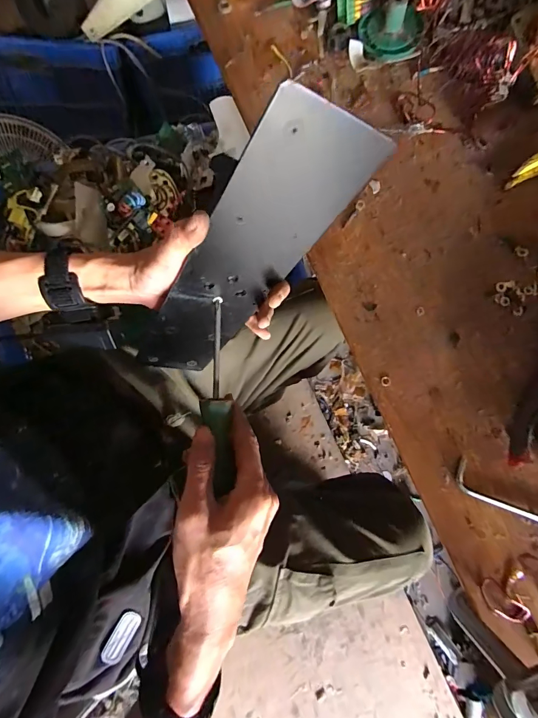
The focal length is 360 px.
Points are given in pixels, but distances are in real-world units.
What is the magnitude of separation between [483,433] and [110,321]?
0.364 m

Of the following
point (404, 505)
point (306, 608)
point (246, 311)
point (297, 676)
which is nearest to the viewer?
point (246, 311)

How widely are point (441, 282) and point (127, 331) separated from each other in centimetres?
31.4

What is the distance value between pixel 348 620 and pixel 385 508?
2.014ft

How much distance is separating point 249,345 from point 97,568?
299mm

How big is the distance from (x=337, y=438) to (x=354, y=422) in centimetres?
6.6

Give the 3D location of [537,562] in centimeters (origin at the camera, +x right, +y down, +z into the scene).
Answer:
(21.7, 16.5, 30.1)

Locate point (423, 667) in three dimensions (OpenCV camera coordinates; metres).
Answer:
(0.384, 0.767, 0.932)

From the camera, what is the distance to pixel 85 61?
86.0 centimetres

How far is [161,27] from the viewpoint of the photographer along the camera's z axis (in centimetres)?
88.4

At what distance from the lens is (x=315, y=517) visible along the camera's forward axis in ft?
1.583

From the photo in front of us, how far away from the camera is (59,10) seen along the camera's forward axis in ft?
2.588

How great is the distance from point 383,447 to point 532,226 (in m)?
0.770

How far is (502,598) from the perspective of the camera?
301 mm

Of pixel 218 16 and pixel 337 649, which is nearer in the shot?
pixel 218 16

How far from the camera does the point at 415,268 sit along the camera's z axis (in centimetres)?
35.6

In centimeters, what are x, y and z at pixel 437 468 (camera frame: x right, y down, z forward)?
(14.7, 9.6, 32.2)

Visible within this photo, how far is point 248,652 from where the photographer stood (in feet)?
3.088

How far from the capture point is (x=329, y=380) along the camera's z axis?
1.057m

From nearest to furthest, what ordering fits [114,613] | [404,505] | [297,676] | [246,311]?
1. [246,311]
2. [114,613]
3. [404,505]
4. [297,676]

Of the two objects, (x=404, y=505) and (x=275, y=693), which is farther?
(x=275, y=693)

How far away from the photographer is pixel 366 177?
0.228 meters

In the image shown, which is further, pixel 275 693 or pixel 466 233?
pixel 275 693
